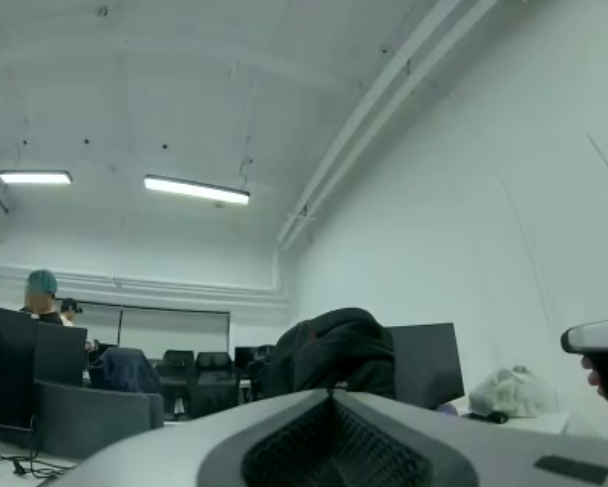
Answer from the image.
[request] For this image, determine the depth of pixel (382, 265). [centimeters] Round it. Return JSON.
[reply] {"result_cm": 183}
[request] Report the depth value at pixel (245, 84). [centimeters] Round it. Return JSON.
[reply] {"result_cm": 201}
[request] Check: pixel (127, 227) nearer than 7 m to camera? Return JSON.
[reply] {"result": true}
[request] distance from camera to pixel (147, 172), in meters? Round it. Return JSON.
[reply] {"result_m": 2.75}
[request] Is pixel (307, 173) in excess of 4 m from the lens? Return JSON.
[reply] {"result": false}
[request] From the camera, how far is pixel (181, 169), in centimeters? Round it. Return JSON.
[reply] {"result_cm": 278}
